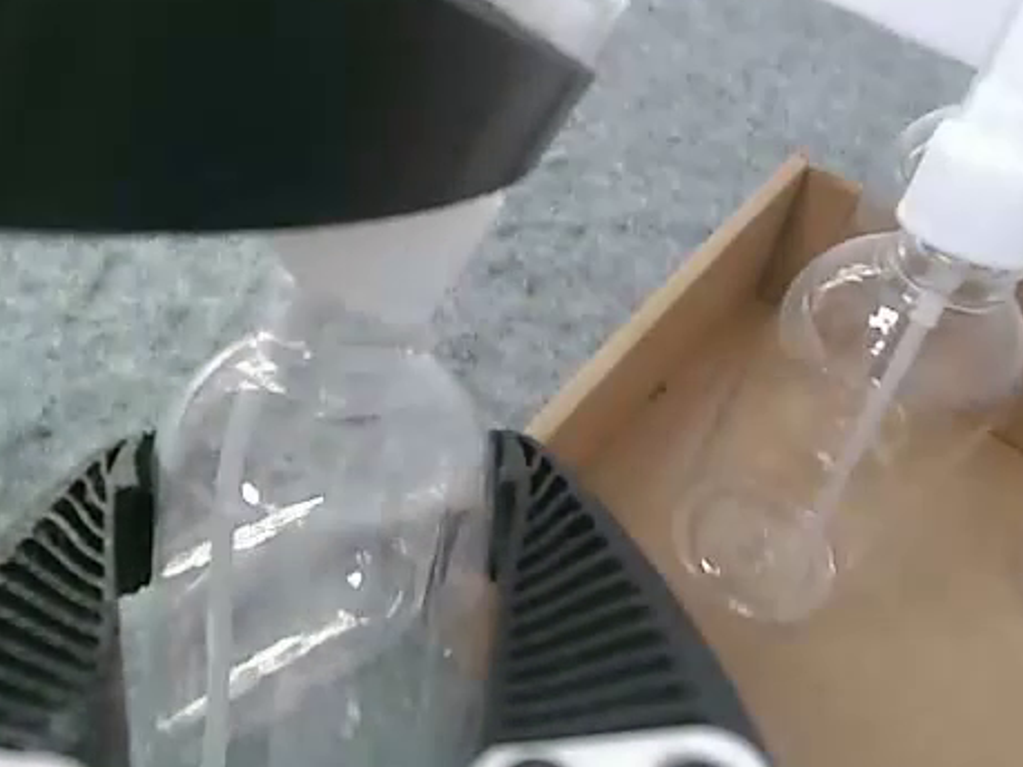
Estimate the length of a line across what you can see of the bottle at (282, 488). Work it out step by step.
Actual size ≈ 4.1 cm
Endpoints: (158, 485), (484, 495)
Apparent size = √((484 - 158)² + (495 - 485)²) = 326 px
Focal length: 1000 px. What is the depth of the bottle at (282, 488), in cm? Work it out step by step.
Distance = focal length × actual size / apparent size = 1000 × 4.1 / 326 = 12.6 cm
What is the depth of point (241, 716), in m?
0.14
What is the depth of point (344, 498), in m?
0.13
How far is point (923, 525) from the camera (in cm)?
25.3
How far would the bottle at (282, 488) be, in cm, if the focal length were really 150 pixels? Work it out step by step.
Distance = focal length × actual size / apparent size = 150 × 4.1 / 326 = 1.9 cm
